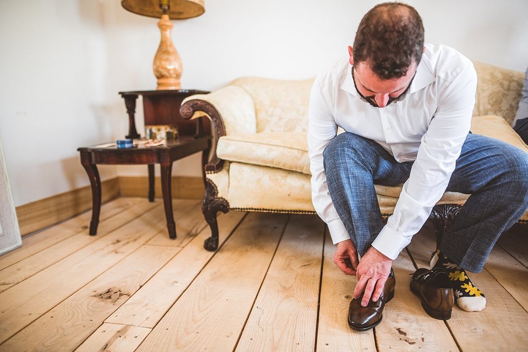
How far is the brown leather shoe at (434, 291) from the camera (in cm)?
99.3
